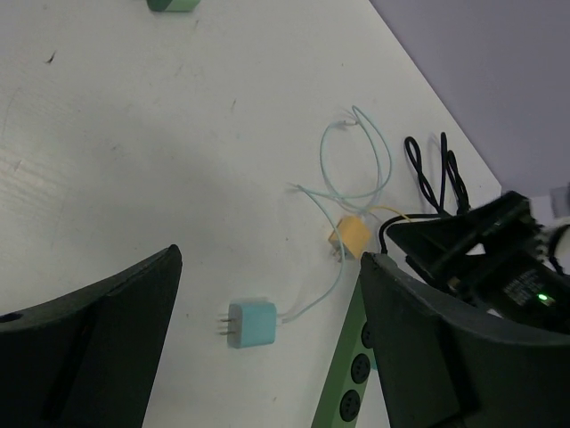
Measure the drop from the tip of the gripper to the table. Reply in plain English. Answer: The tips are 7.7 inches up.
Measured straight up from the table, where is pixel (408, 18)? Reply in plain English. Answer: Its height is 1.3 inches.
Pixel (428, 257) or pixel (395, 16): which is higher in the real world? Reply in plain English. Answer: It's pixel (428, 257).
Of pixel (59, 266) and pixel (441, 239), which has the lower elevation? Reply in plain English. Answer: Pixel (59, 266) is lower.
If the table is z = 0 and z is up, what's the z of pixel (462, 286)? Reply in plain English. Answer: It's 7.2 inches up.
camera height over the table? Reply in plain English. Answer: The camera is at 12.4 inches.
